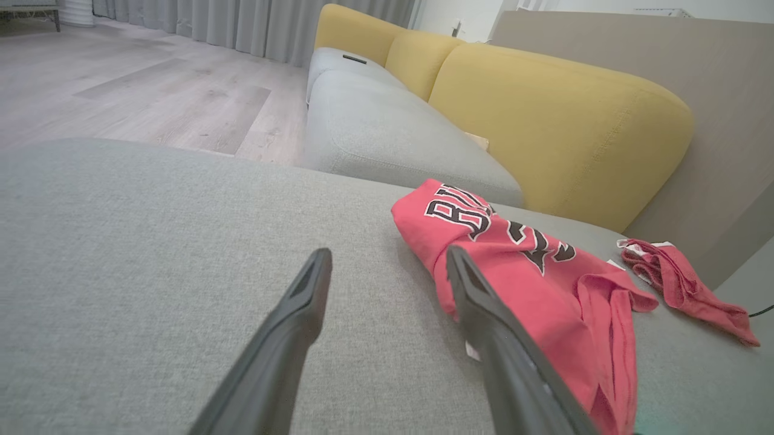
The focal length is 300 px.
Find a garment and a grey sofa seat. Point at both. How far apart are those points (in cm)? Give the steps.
Garment: at (530, 281), depth ≈ 22.8 cm
Grey sofa seat: at (159, 237), depth ≈ 22.8 cm
Gap in the image plane ≈ 29.3 cm
Depth gap = 22.8 − 22.8 = 0.0 cm
Total distance = √(gap in the image plane² + depth gap²) = √(29.3² + 0.0²) = 29.3 cm
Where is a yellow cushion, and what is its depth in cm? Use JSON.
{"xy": [420, 49], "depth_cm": 182.1}
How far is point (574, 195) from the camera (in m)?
0.746
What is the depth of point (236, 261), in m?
0.230
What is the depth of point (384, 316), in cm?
22.7
